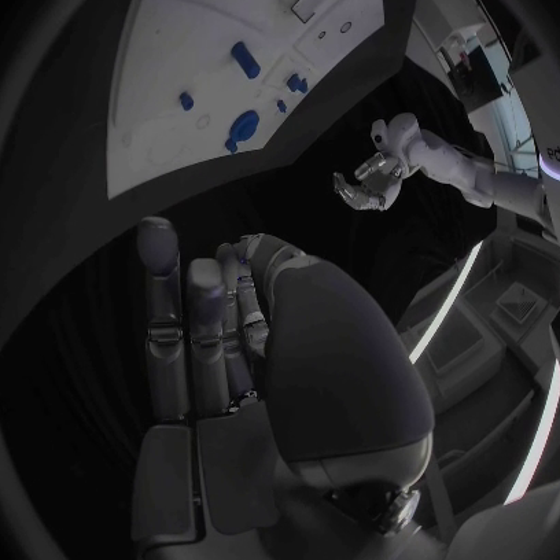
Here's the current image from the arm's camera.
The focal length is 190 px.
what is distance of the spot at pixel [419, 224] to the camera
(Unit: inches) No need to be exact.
39 inches
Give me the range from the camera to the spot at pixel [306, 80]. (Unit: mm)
280 millimeters
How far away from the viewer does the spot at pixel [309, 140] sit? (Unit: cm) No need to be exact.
68 centimeters
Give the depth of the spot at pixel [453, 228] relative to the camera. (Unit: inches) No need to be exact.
40 inches
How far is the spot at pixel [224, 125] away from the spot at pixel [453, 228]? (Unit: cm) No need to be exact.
161 centimeters
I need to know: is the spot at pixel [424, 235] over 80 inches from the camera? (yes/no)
no
